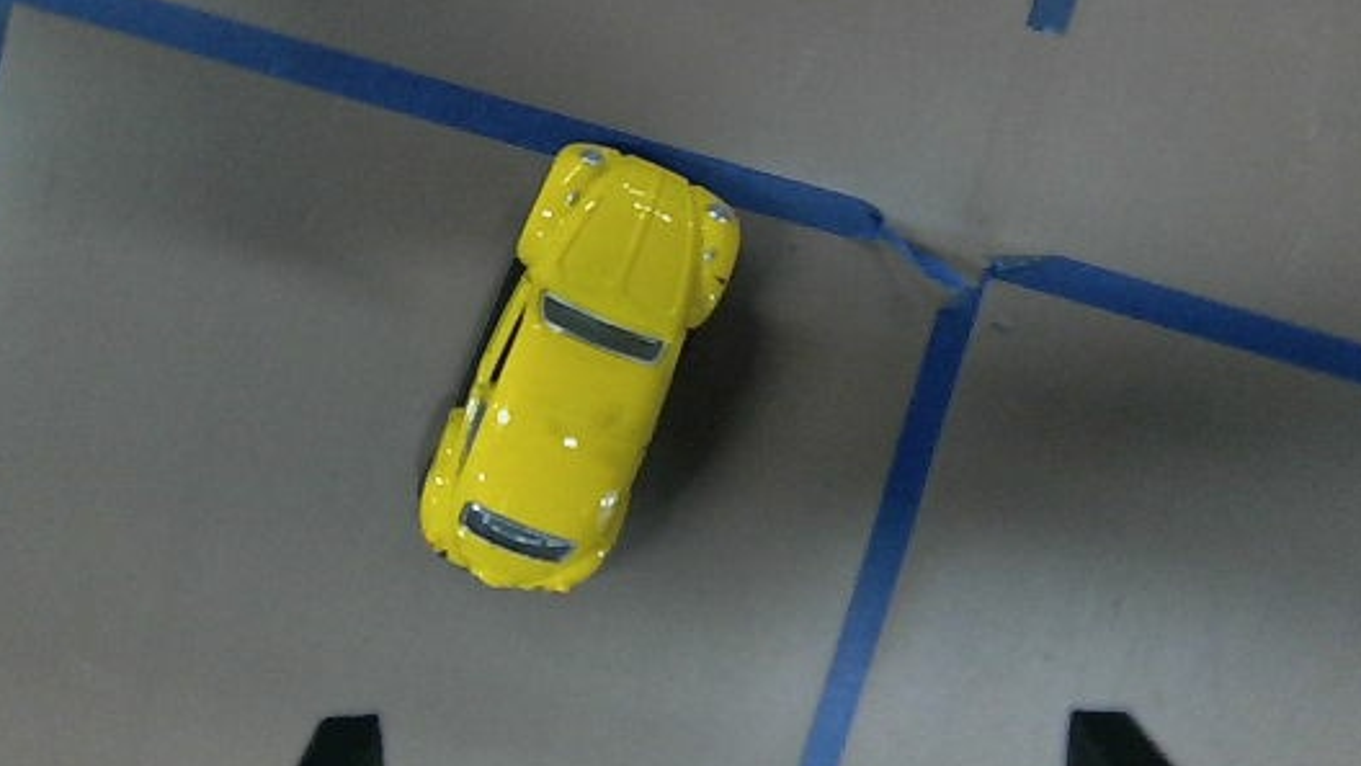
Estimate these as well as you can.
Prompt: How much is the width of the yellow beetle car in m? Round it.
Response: 0.04 meters.

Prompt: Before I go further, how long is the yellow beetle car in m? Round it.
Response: 0.10 meters.

